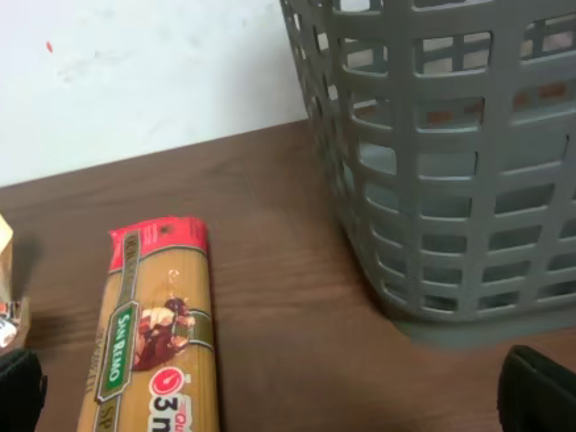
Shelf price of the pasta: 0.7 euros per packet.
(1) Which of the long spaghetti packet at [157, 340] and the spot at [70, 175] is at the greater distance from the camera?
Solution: spot at [70, 175]
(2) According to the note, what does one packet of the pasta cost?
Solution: One packet of the pasta costs 0.7 euros.
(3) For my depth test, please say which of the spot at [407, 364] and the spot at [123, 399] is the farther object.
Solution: spot at [407, 364]
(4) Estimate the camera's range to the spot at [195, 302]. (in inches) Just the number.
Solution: 11.7
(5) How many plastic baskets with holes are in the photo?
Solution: Just one.
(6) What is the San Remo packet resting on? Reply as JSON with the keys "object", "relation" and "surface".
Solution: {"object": "San Remo packet", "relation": "on", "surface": "brown table"}
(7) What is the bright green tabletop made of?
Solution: The tabletop is brown, not bright green.
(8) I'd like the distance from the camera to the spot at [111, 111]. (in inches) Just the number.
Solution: 22.7
